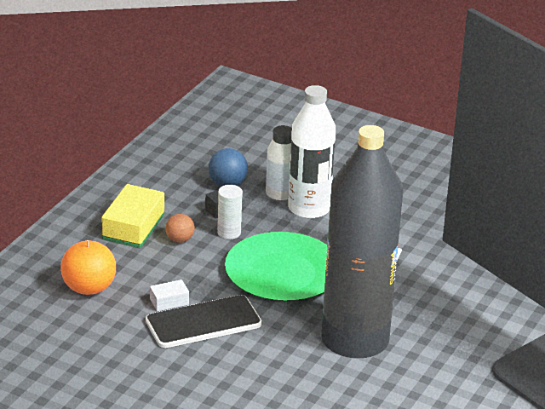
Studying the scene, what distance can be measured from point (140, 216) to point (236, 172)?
0.18 metres

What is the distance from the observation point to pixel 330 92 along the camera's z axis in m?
4.73

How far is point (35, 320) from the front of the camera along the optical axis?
2.42 metres

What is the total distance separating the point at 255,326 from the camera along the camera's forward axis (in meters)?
2.42

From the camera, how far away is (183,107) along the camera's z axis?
9.411 ft

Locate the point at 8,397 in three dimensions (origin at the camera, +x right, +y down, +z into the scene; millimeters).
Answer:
(-322, 236, 2288)

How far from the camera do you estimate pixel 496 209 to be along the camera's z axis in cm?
236.6

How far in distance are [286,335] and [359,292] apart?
0.14 meters

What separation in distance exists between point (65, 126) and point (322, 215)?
2006 millimetres

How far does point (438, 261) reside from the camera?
8.396ft

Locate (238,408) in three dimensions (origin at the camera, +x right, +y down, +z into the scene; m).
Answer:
(-0.042, 0.249, 2.287)

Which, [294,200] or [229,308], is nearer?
[229,308]

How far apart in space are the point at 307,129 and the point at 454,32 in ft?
8.27

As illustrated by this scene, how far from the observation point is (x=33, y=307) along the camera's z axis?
2.44m

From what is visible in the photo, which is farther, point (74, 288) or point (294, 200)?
point (294, 200)

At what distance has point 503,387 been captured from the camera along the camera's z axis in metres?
2.34
